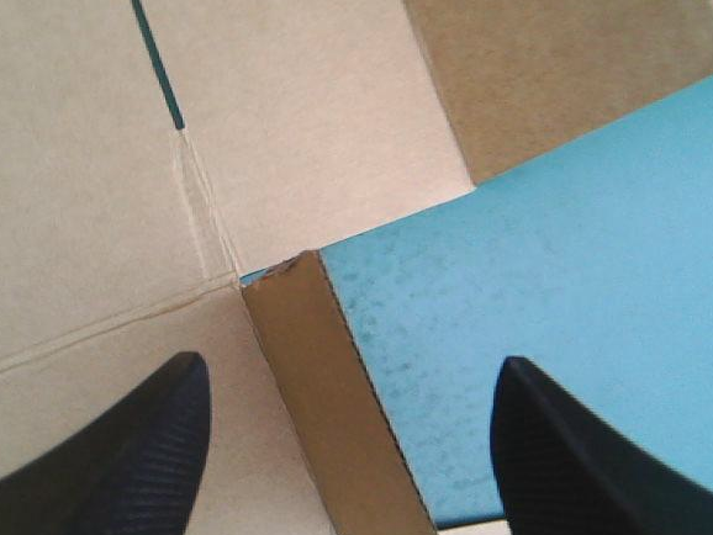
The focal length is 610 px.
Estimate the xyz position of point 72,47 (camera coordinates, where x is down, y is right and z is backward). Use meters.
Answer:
(-0.082, -0.105, -0.222)

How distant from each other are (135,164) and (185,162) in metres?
0.02

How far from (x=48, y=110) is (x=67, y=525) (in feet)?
0.63

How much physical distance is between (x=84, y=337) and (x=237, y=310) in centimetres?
5.3

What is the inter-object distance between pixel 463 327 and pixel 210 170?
0.383 ft

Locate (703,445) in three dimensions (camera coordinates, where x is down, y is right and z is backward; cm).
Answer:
(7.5, 14.7, -26.8)

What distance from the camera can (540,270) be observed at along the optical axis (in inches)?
10.06

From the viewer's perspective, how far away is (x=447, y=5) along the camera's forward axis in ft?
0.84

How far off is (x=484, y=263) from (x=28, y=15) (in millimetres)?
197

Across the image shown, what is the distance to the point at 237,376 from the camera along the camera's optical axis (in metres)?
0.23

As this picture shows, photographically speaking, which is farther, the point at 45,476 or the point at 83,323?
the point at 83,323

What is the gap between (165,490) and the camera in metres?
0.10

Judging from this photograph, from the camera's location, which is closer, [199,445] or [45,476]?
[45,476]

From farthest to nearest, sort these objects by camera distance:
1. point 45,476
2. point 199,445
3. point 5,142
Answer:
point 5,142 → point 199,445 → point 45,476

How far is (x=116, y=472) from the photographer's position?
79mm

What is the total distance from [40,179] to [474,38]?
0.589ft

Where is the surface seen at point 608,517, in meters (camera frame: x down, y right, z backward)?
(0.030, 0.030, -0.076)

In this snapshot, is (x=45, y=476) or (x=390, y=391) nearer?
(x=45, y=476)

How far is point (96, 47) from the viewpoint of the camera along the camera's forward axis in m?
0.22

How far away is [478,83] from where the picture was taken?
10.07 inches

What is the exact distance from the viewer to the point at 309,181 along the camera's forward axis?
23.8 cm

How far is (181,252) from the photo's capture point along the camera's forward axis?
8.85 inches

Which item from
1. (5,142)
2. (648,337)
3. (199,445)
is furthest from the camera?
(648,337)
